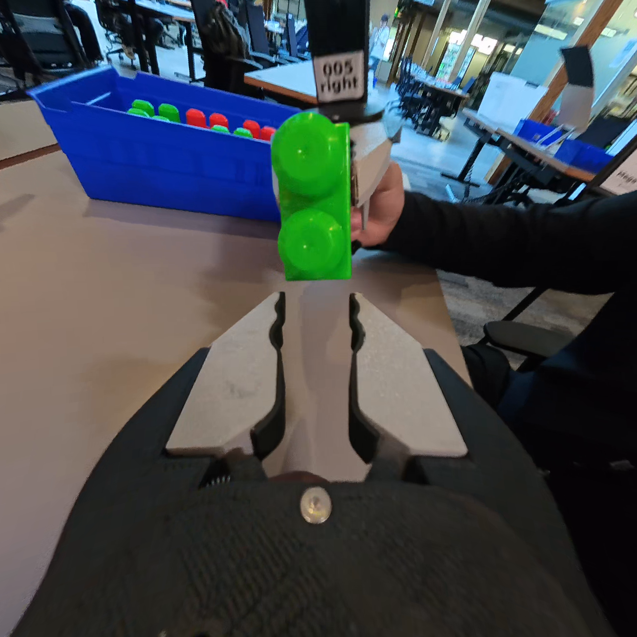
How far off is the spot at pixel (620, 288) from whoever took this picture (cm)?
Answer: 32.6
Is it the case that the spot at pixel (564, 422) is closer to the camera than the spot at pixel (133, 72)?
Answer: Yep
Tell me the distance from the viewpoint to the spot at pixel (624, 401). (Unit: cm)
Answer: 28.1
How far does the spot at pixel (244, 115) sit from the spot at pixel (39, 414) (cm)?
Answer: 48.5
